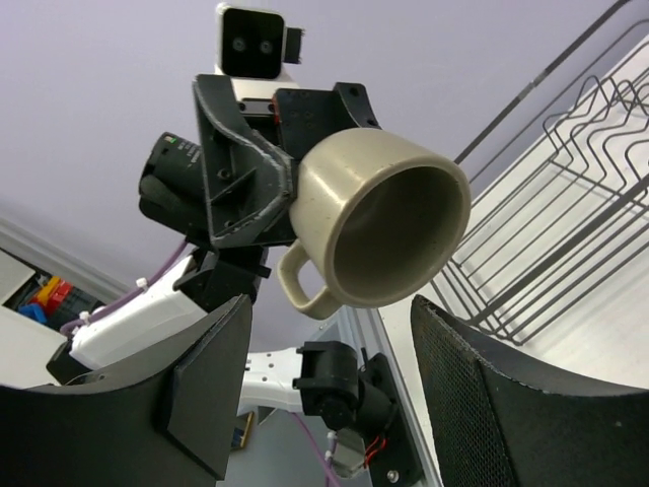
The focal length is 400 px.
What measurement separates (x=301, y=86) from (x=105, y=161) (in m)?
0.322

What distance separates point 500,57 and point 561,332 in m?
0.420

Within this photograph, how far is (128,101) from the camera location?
57.1 cm

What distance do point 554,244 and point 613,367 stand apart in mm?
175

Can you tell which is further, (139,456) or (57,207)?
(57,207)

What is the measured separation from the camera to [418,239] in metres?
0.173

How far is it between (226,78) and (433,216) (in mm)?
148

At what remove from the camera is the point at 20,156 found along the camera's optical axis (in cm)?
59.1

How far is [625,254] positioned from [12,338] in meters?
2.935

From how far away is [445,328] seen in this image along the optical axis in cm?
10.5

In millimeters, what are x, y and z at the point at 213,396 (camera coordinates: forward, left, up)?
(101, 30, -37)

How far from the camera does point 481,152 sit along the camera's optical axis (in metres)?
0.667

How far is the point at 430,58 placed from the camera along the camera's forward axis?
1.932 feet

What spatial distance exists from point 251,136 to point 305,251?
0.065 m

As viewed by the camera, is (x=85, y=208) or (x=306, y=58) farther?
(x=85, y=208)

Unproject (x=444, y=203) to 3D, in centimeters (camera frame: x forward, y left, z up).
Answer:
(16.2, -4.5, 1.9)

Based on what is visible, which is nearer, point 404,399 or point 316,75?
point 404,399

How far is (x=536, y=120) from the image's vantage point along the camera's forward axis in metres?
0.647

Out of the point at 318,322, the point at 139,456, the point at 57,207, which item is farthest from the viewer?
the point at 318,322

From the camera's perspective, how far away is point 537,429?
2.40 inches

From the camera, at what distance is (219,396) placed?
105 millimetres

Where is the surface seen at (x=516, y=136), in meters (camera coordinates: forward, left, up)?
(0.656, -0.305, 0.188)

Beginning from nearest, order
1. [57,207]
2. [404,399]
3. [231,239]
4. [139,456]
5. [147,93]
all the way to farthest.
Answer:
[139,456], [231,239], [404,399], [147,93], [57,207]
